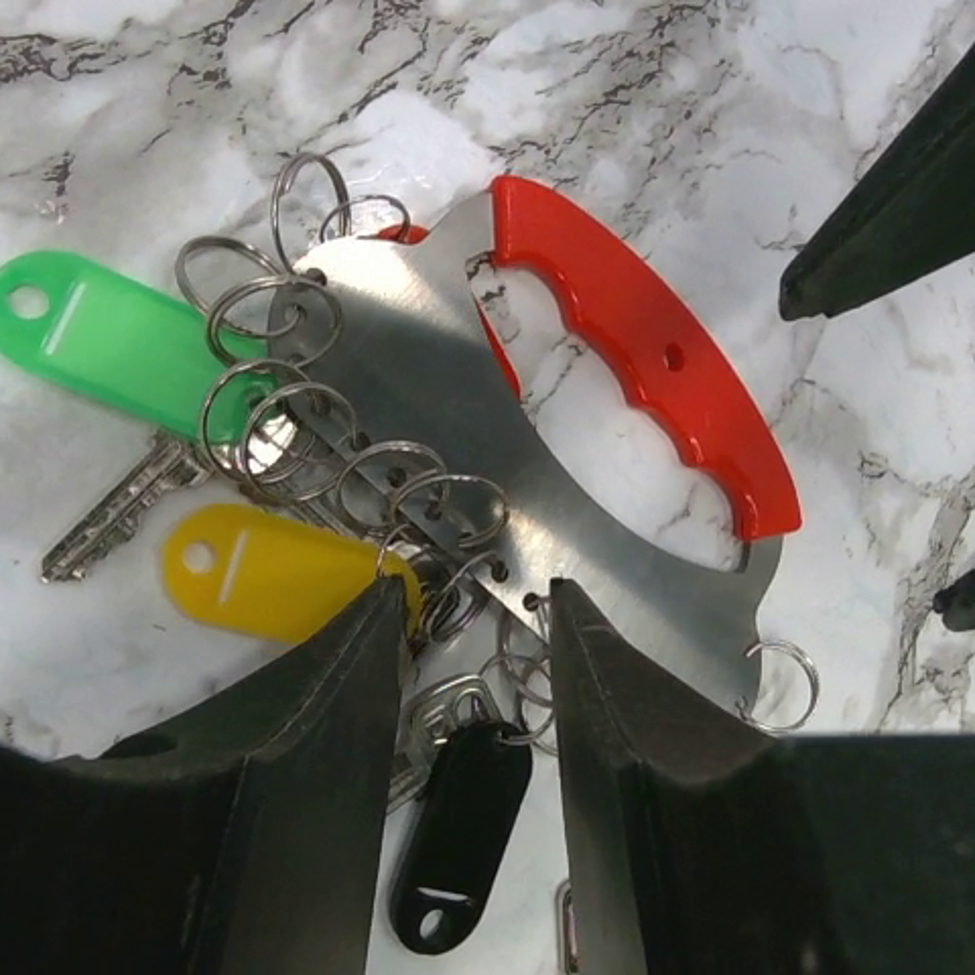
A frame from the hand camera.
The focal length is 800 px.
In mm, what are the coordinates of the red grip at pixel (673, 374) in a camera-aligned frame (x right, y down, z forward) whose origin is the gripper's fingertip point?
(46, -48, 44)
